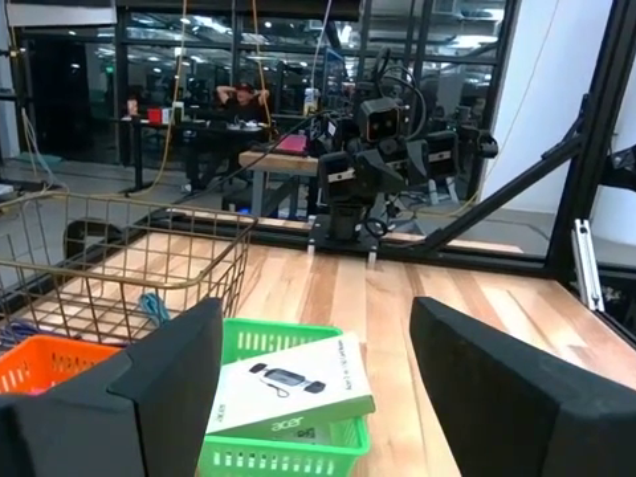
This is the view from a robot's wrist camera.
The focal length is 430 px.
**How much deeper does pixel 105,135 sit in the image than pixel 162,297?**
364.2cm

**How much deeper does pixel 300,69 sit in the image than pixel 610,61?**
309.7cm

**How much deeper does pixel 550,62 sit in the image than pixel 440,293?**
308.4cm

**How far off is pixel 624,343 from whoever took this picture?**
55.3cm

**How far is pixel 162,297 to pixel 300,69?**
356.8cm

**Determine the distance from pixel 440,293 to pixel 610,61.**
41.4cm

